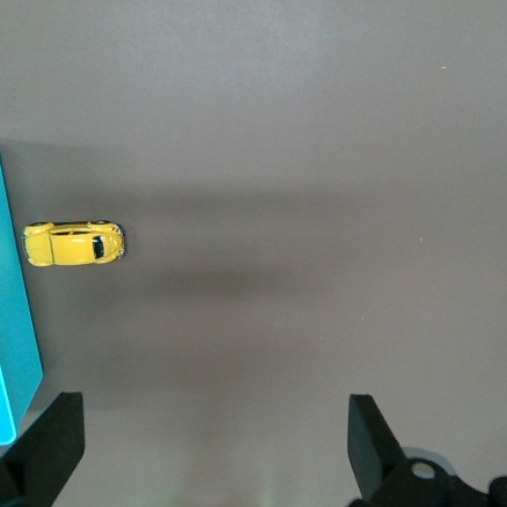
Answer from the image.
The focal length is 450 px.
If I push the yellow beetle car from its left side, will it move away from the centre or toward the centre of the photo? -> toward the centre
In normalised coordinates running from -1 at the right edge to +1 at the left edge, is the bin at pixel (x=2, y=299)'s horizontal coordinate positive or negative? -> positive
